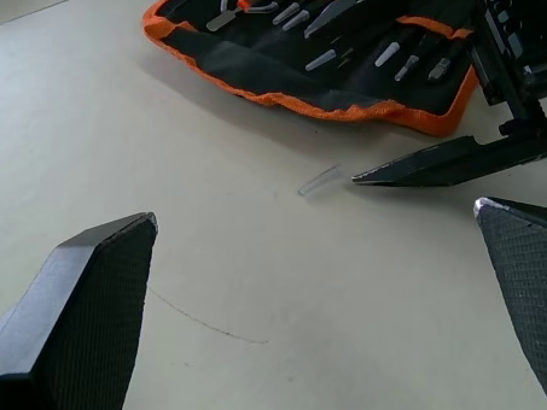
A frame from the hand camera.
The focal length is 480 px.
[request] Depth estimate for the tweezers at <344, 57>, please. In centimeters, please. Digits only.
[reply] 26.2
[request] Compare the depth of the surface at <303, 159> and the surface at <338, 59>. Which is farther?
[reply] surface at <338, 59>
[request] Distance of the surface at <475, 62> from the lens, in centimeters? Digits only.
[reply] 20.5
